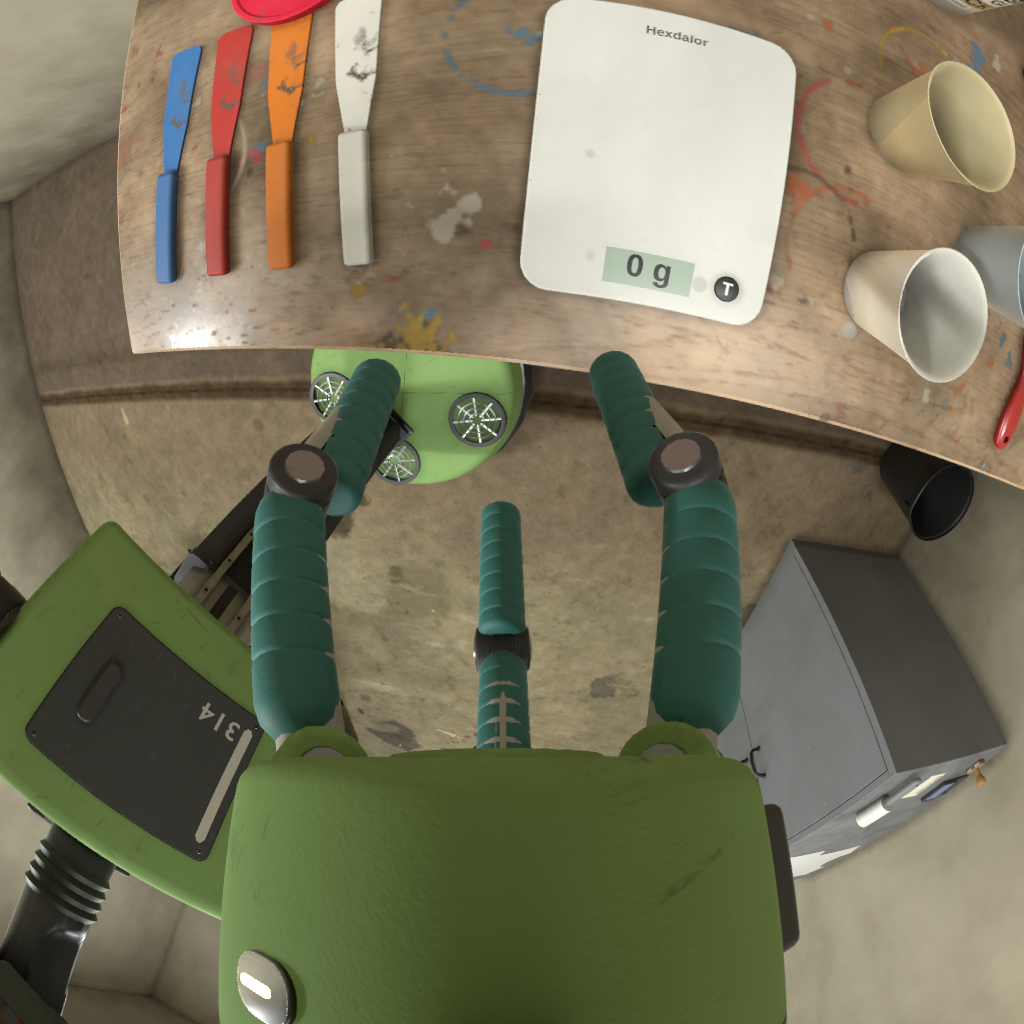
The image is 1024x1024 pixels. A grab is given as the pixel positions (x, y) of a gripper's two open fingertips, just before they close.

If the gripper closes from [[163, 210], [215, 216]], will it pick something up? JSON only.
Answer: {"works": false, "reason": "blocked"}

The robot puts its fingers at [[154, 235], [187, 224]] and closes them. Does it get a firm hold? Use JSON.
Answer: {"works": true}

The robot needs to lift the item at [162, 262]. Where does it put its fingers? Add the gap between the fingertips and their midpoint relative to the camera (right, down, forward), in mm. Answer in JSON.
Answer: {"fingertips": [[152, 229], [188, 227]], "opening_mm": 50, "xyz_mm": [-303, -252, 273]}

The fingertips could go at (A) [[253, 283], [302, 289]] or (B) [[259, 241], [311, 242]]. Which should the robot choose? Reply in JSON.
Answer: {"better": "B", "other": "misses"}

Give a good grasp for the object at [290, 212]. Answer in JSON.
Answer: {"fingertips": [[261, 205], [306, 196]]}

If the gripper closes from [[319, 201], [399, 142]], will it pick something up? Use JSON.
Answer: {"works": true}

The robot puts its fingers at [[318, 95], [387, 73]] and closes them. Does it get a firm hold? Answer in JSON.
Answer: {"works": false, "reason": "slips"}

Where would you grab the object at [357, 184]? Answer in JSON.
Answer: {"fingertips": [[331, 169], [384, 160]]}

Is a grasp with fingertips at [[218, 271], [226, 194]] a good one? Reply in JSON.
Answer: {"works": false, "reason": "too_narrow"}

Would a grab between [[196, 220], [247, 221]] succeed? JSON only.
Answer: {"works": true}

